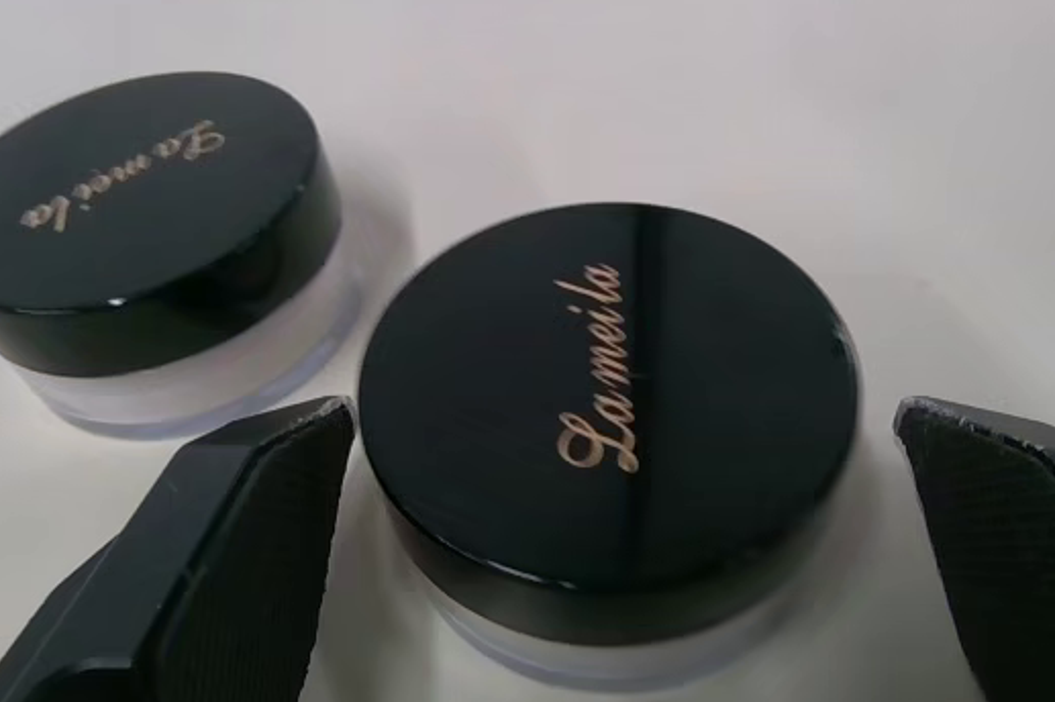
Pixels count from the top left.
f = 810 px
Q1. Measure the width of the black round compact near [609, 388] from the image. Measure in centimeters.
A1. About 4.8 centimeters.

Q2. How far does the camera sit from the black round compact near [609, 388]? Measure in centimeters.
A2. Roughly 8.0 centimeters.

